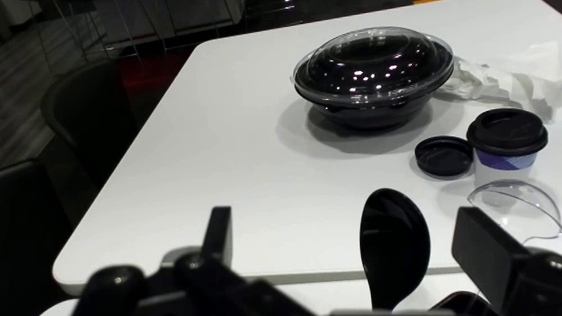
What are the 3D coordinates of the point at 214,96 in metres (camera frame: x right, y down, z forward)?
(-0.153, -0.140, 0.945)

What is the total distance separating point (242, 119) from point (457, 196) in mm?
436

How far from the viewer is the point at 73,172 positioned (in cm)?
222.2

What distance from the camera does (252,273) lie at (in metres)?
0.508

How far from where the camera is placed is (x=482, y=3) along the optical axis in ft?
3.539

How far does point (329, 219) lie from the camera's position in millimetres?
559

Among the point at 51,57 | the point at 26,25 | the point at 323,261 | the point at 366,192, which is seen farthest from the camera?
the point at 26,25

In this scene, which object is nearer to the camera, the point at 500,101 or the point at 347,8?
the point at 500,101

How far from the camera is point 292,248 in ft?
1.734

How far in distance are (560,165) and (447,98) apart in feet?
0.745

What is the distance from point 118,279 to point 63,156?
260.9cm

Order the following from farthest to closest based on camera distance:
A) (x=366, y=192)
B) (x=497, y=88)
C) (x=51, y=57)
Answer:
(x=51, y=57) > (x=497, y=88) > (x=366, y=192)

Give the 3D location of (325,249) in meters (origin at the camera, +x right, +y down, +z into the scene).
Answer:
(0.056, 0.116, 0.518)

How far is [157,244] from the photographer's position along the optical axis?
585 mm

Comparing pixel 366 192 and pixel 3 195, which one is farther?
pixel 3 195

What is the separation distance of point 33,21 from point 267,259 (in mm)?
5596

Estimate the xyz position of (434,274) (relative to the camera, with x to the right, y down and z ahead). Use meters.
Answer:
(0.169, 0.130, 0.459)

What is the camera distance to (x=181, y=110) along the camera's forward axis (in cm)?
91.9

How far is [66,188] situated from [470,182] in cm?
207.2

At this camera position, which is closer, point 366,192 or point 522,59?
point 366,192

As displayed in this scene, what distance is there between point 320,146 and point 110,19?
3015 mm

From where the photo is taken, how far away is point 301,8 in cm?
374.6

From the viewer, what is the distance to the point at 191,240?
577 mm
